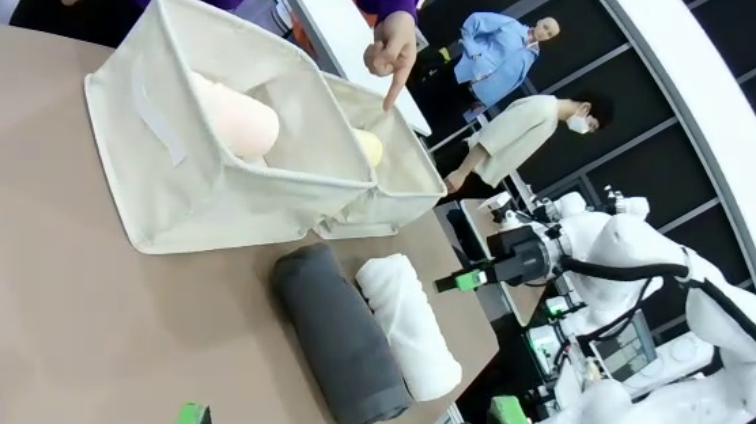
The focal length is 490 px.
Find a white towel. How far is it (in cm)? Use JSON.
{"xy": [389, 281], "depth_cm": 66.7}
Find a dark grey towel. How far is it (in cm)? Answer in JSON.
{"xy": [343, 343], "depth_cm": 50.7}
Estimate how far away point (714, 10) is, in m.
2.861
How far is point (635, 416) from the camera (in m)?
0.786
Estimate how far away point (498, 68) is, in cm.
249.4
